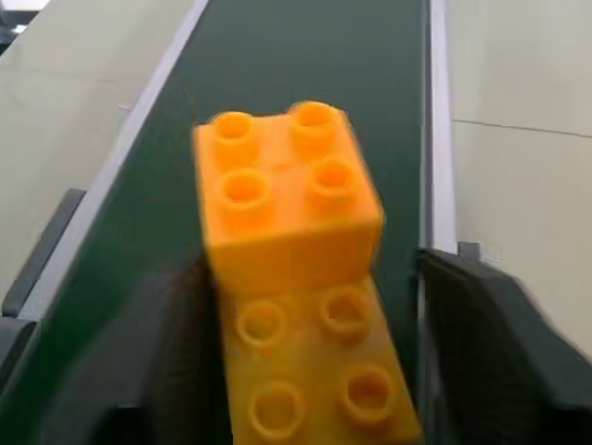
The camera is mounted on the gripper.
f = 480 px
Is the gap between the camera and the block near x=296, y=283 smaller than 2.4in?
No
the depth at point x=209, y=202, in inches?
It's roughly 4in from the lens.
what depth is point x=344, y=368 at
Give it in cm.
Around 9cm.
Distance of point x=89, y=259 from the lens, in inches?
Close to 4in.
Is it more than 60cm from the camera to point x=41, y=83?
No
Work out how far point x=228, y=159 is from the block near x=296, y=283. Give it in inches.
It's about 1in.
